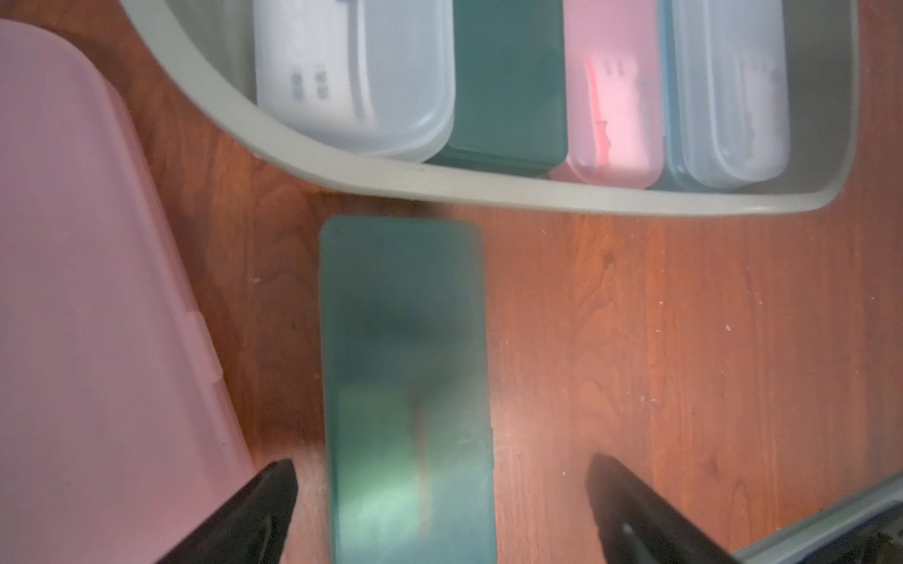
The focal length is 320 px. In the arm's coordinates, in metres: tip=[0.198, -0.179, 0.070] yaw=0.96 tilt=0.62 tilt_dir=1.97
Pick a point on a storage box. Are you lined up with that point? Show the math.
Storage box: at (488, 195)
Going straight down, the gripper lands at: (412, 425)
Offset right in the image ≈ 0.012 m
Offset up in the image ≈ 0.078 m
Image right, in the arm's axes = (cos(yaw), sin(yaw)) = (cos(0.96), sin(0.96)) = (0.574, 0.819)
Image up, in the arm's axes = (-sin(yaw), cos(yaw)) = (-0.819, 0.574)
Move = offset right × image right + offset up × image up = 0.012 × (0.574, 0.819) + 0.078 × (-0.819, 0.574) = (-0.057, 0.055) m
Target = tip + move = (0.198, -0.179) + (-0.057, 0.055) = (0.141, -0.124) m
Distance to move = √((-0.057)² + 0.055²) = 0.079 m
Lined up (within 0.02 m)? 0.079 ≥ 0.02, so no
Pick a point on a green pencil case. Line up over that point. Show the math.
Green pencil case: at (406, 366)
Going straight down, the gripper lands at: (412, 425)
Offset right in the image ≈ -0.003 m
Offset up in the image ≈ 0.024 m
Image right, in the arm's axes = (cos(yaw), sin(yaw)) = (cos(0.96), sin(0.96)) = (0.574, 0.819)
Image up, in the arm's axes = (-sin(yaw), cos(yaw)) = (-0.819, 0.574)
Move = offset right × image right + offset up × image up = -0.003 × (0.574, 0.819) + 0.024 × (-0.819, 0.574) = (-0.021, 0.011) m
Target = tip + move = (0.198, -0.179) + (-0.021, 0.011) = (0.177, -0.168) m
Distance to move = √((-0.021)² + 0.011²) = 0.024 m
Lined up before the move (within 0.02 m)? 0.024 ≥ 0.02, so no
